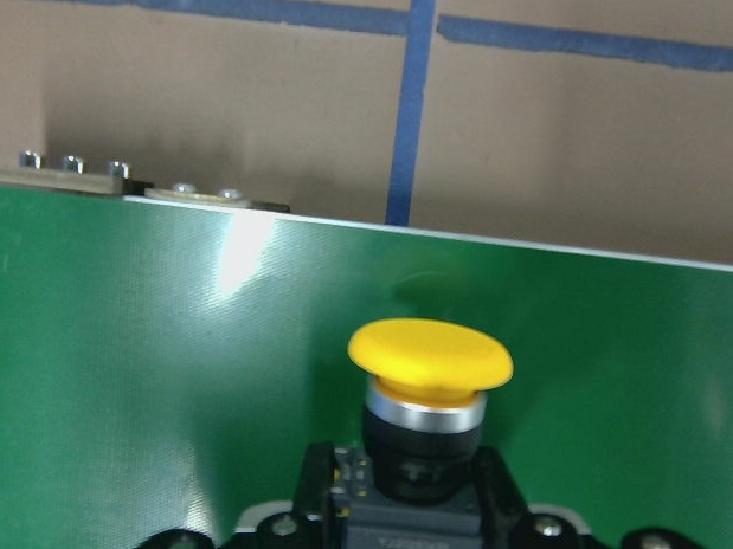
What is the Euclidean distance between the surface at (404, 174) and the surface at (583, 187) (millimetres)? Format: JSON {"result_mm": 75}
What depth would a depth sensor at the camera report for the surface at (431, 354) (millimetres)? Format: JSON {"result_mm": 136}
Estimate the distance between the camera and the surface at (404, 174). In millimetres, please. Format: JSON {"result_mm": 233}
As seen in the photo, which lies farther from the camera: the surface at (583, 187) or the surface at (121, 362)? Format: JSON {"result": "surface at (583, 187)"}
